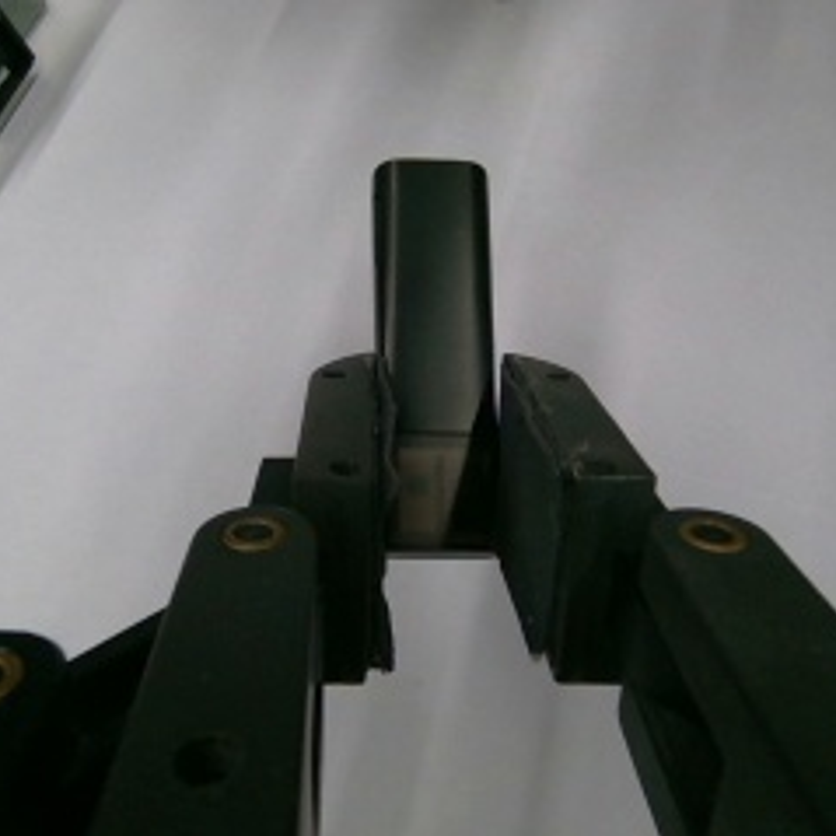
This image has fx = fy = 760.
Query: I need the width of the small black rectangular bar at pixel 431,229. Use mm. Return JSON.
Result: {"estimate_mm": 14}
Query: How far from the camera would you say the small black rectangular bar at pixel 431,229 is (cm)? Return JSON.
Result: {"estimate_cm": 10.1}
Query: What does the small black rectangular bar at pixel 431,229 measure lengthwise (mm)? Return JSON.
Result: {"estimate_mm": 52}
